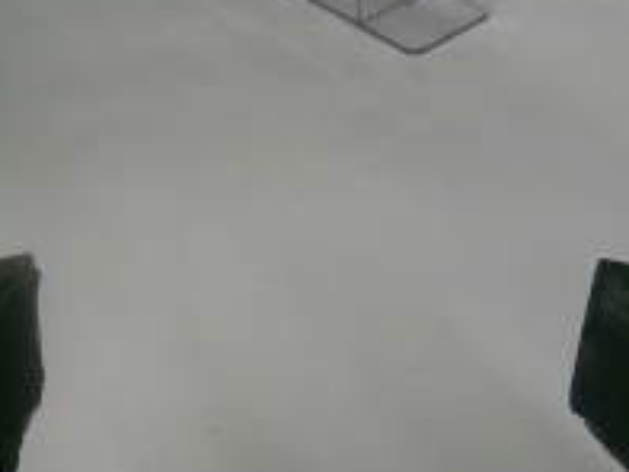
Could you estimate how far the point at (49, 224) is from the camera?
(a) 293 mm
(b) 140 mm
a
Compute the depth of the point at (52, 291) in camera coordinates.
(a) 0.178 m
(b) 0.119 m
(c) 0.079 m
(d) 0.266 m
d
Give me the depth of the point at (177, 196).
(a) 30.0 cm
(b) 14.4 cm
a
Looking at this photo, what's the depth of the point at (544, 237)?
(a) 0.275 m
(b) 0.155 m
a
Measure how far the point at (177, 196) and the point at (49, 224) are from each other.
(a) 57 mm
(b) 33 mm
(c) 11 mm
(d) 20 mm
a
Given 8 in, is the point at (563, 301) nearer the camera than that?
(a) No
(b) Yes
a
